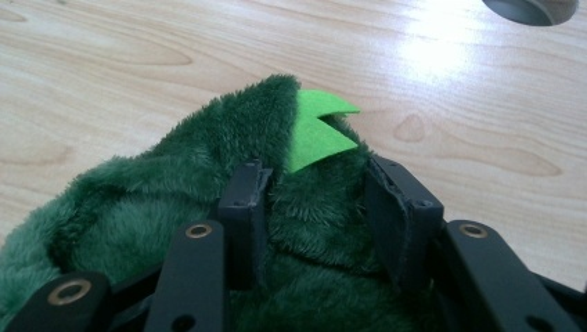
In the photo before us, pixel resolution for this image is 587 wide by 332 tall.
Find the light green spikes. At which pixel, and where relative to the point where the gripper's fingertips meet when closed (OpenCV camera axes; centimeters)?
(319, 130), offset (0.0, -1.8, -1.3)

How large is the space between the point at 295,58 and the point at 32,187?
123 mm

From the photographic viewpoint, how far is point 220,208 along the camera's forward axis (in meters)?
0.071

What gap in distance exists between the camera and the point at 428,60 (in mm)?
142

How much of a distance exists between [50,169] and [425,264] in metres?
0.142

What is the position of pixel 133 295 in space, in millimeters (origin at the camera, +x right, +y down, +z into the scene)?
(-33, 27, 62)

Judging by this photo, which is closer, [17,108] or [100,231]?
[100,231]

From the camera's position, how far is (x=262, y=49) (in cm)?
14.7

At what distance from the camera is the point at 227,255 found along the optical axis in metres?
0.068

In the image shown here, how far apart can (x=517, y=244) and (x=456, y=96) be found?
0.065 metres

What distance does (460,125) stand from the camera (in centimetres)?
12.6

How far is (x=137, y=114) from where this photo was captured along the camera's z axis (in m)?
0.132

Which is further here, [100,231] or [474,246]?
[100,231]

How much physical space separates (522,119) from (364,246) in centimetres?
9.7

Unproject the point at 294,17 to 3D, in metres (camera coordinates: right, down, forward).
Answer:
(0.001, -0.077, 0.156)

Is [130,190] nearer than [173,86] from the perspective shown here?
Yes

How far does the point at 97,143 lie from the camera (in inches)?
4.98

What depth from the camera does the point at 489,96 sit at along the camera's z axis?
0.435 ft
